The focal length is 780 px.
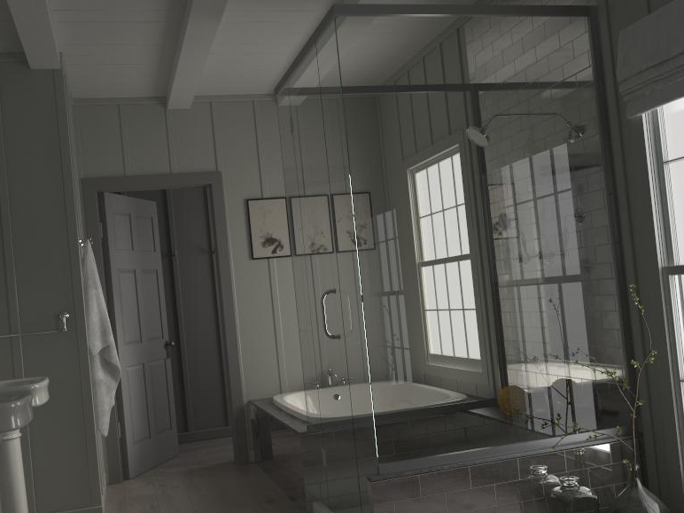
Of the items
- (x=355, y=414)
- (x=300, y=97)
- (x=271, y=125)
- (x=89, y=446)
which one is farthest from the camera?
(x=271, y=125)

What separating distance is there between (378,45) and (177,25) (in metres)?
1.65

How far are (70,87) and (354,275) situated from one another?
3146mm

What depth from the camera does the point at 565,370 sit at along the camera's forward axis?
337 centimetres

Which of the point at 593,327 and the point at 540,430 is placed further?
the point at 593,327

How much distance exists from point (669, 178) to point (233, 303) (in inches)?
137

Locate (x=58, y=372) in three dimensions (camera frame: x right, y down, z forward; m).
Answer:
(-1.66, 0.68, 4.54)

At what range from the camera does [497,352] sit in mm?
3291

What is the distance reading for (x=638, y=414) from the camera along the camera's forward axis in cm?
343

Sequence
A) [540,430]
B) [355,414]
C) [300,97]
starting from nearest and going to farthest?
[540,430]
[355,414]
[300,97]

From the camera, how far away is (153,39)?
15.1ft

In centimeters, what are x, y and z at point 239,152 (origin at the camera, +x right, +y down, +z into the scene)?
(-78, -79, 597)

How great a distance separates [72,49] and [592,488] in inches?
146

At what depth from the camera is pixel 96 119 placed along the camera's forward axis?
18.7 feet

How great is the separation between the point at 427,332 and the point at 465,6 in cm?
139

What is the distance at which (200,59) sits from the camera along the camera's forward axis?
4759 mm

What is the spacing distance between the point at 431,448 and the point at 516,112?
1.47 meters

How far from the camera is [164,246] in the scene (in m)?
7.05

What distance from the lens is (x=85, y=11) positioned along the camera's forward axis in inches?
161

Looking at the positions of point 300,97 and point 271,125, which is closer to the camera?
point 300,97

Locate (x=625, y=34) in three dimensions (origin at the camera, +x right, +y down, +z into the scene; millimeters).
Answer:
(1171, -915, 3277)

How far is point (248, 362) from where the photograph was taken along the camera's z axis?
5.87 meters

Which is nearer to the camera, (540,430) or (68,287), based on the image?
(540,430)
